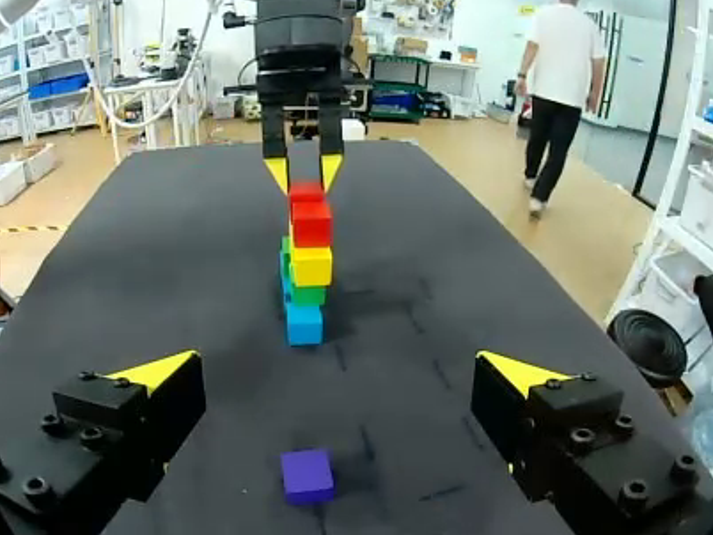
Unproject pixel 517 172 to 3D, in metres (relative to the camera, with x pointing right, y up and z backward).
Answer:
(1.356, 0.774, -2.884)

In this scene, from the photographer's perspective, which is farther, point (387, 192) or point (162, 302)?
point (387, 192)

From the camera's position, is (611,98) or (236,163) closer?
(236,163)

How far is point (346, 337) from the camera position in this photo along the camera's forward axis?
13.98 inches

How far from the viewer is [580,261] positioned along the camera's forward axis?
1861mm

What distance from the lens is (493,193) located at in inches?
98.16

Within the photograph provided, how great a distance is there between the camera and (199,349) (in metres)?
0.32

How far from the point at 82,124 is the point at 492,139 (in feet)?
15.37

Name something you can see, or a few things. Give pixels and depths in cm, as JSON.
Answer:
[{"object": "purple cube", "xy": [307, 475], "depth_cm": 21.0}]

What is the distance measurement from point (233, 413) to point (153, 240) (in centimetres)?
29.8

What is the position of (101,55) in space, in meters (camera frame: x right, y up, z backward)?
(-2.884, 2.291, -2.983)

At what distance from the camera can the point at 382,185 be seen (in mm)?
644

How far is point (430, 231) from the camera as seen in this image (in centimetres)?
52.6

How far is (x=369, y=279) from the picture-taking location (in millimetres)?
430

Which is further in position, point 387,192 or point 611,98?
point 611,98

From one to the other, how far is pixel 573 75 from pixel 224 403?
227.7 centimetres

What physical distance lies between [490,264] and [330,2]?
36.2 cm

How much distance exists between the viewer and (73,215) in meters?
1.87
